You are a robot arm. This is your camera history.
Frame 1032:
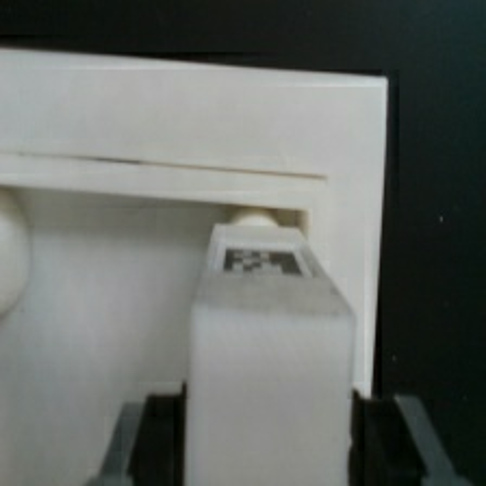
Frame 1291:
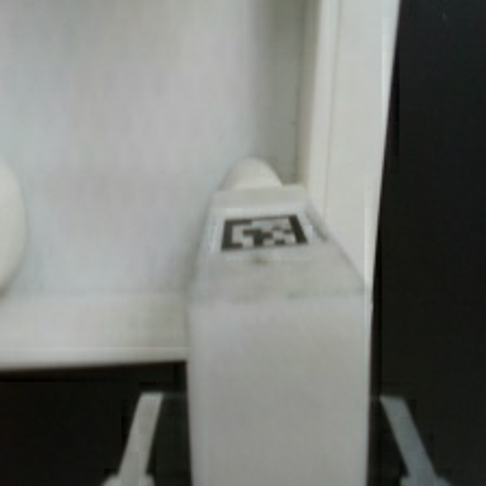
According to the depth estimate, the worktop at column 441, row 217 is 6.4 in from the camera.
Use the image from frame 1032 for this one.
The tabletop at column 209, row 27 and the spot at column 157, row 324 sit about 3.1 in from each other.
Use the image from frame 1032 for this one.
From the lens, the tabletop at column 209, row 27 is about 5.8 in away.
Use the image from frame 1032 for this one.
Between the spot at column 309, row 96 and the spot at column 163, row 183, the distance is 2.2 in.
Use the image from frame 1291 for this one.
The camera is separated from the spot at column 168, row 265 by 6.1 in.
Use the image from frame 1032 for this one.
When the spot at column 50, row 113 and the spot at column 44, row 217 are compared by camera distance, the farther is the spot at column 44, row 217.
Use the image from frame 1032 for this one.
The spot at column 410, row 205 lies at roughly 6.1 in from the camera.
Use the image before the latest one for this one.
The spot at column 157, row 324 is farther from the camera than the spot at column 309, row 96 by 1.4 in.
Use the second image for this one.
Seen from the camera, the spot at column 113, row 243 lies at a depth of 6.0 in.
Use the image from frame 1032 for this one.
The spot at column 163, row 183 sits 4.9 in from the camera.
